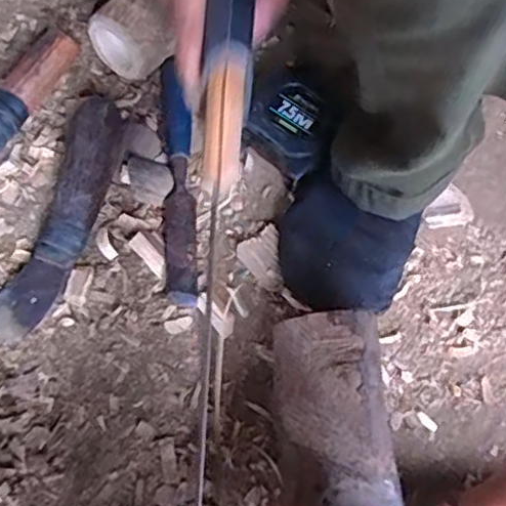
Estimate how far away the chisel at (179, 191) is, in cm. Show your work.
Opposite edges: (173, 62), (183, 308)
True span ~ 20.8 cm
Span in pixels = sqrt((183 - 173)**2 + (308 - 62)**2) = 246 px
Focal length ~ 620 px
Distance = focal length * true span / span in pixels = 620 * 20.8 / 246 = 52.4 cm
